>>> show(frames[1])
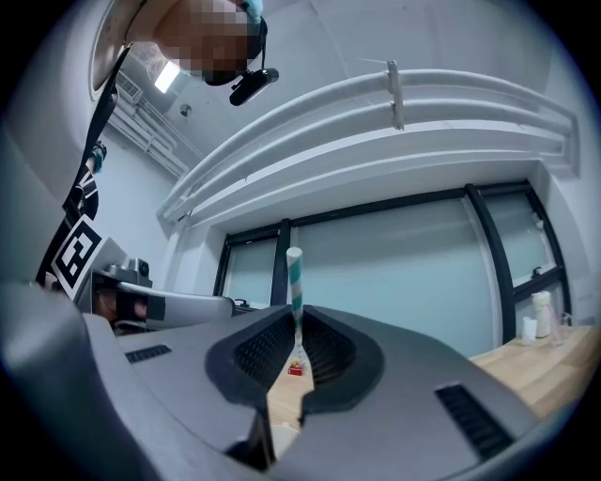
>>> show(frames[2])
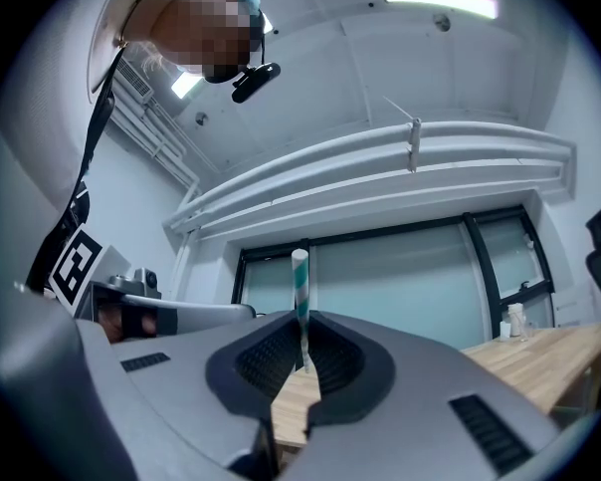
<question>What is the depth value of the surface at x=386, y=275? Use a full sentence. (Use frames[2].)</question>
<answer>The depth of the surface at x=386, y=275 is 116cm.</answer>
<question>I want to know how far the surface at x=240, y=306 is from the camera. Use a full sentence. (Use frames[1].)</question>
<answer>The surface at x=240, y=306 appears at a camera distance of 120cm.</answer>
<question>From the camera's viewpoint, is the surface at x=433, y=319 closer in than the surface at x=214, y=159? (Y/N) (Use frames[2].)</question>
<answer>Y.</answer>
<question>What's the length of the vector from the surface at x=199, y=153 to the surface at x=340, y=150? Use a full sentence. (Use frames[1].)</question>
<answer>Between the surface at x=199, y=153 and the surface at x=340, y=150, the distance is 251cm.</answer>
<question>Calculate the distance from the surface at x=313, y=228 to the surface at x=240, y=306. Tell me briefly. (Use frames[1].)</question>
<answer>Straight-line distance, the surface at x=313, y=228 to the surface at x=240, y=306: 100cm.</answer>
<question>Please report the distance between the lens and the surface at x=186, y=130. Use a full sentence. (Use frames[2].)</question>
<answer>The camera's distance to the surface at x=186, y=130 comes out to 173cm.</answer>
